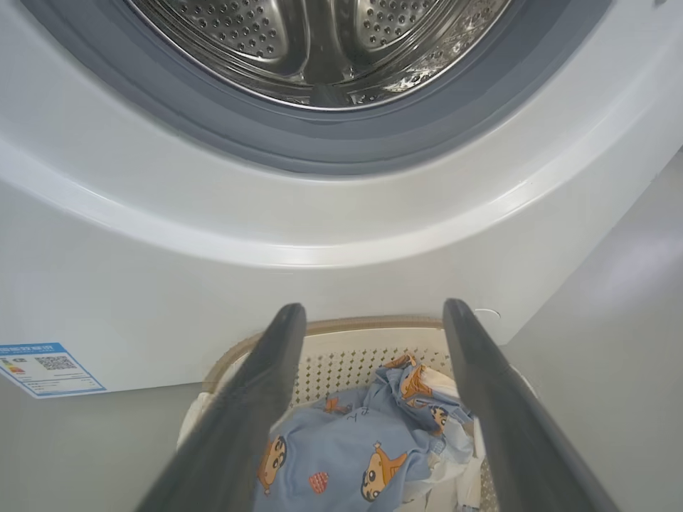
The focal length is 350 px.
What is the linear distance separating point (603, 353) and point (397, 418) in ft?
1.373

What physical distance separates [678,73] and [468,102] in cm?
14.4

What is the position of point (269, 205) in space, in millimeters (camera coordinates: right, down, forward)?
(-51, -36, 260)

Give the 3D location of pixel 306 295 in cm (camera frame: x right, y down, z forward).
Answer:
(-3.0, 3.5, 31.9)

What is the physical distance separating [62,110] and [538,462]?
249mm

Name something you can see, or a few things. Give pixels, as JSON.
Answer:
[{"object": "steel drum", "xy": [312, 43]}]

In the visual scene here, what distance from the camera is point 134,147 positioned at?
0.695 feet

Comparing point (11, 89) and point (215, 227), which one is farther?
point (215, 227)

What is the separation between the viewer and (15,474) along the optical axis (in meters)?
0.352

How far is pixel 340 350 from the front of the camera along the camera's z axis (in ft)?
1.208

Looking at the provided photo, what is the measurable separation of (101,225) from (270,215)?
0.102m

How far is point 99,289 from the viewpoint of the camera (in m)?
0.272

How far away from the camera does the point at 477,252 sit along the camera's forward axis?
1.029 ft

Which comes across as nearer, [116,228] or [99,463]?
[116,228]

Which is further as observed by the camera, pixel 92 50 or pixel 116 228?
pixel 116 228

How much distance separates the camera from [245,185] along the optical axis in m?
0.244

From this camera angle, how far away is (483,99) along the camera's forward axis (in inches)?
9.03

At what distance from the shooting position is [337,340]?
0.358 m
